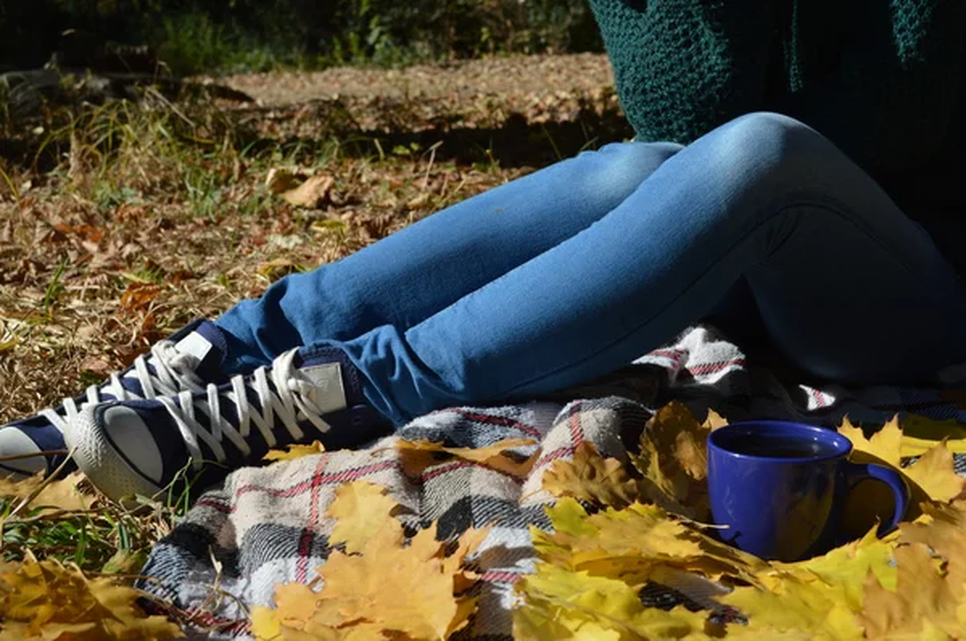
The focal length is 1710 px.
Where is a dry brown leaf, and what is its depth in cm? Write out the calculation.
Position in the image: (480, 456)
Edge pixels: (400, 454), (535, 456)
Apparent span = sqrt((535 - 400)^2 + (456 - 454)^2) = 135 px
True span: about 9.5 cm
Distance = focal length * true span / apparent span = 1710 * 9.5 / 135 = 120.3 cm
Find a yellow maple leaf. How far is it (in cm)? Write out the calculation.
Position in the image: (635, 545)
Edge pixels: (532, 530), (762, 562)
Apparent span = sqrt((762 - 532)^2 + (562 - 530)^2) = 232 px
True span: about 13.7 cm
Distance = focal length * true span / apparent span = 1710 * 13.7 / 232 = 101.0 cm
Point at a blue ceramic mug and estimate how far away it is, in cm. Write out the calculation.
Position in the image: (788, 487)
Edge pixels: (709, 480), (908, 498)
Apparent span = sqrt((908 - 709)^2 + (498 - 480)^2) = 200 px
True span: about 11.8 cm
Distance = focal length * true span / apparent span = 1710 * 11.8 / 200 = 100.9 cm
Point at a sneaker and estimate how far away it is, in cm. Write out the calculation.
Position in the image: (224, 424)
Edge pixels: (76, 459), (359, 392)
Apparent span = sqrt((359 - 76)^2 + (459 - 392)^2) = 291 px
True span: about 21.3 cm
Distance = focal length * true span / apparent span = 1710 * 21.3 / 291 = 125.2 cm
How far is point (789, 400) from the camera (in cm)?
134.9
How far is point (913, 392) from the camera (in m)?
1.34
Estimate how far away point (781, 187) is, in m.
1.22
